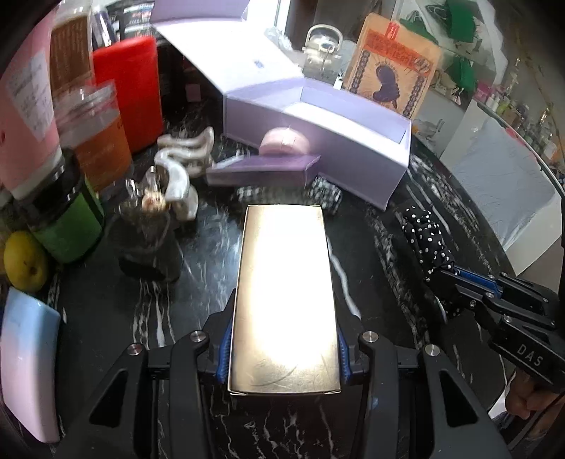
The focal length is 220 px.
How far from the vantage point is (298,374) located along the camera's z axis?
0.236 ft

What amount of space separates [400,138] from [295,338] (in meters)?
0.393

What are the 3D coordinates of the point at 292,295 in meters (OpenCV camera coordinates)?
(0.005, 0.025, 0.092)

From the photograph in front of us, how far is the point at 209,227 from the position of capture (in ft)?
0.559

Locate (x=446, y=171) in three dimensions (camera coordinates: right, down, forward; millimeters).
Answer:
(341, -139, 336)

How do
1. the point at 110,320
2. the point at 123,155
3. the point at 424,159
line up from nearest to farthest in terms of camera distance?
1. the point at 110,320
2. the point at 123,155
3. the point at 424,159

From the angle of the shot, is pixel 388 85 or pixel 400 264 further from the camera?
pixel 388 85

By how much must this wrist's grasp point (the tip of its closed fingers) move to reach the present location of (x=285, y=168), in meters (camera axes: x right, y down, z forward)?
(0.003, -0.086, 0.020)

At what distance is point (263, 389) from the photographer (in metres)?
0.068

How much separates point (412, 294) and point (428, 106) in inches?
97.50

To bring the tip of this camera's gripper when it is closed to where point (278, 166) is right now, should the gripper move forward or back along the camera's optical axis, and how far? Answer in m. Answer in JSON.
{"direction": "forward", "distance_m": 0.024}

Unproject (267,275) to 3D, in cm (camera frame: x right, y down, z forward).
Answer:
(-0.7, 1.7, 9.8)

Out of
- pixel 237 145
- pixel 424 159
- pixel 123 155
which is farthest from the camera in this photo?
pixel 424 159

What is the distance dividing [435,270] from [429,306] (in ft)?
0.155

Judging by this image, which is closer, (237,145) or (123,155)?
(123,155)

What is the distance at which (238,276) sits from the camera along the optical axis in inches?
3.88

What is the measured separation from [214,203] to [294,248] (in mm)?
110

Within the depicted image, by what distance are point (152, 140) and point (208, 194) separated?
0.140 metres

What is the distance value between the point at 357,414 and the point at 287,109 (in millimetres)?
420

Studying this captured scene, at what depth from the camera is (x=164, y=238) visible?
110mm

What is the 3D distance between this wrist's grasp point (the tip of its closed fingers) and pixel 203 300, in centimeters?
5.3

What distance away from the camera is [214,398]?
9.9cm

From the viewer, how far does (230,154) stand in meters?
0.235

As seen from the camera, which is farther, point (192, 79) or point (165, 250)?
point (192, 79)

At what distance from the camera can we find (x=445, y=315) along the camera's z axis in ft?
0.489

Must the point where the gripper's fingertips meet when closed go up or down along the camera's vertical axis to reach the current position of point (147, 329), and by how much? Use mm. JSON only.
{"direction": "down", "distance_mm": 25}

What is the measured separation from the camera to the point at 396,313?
0.483ft
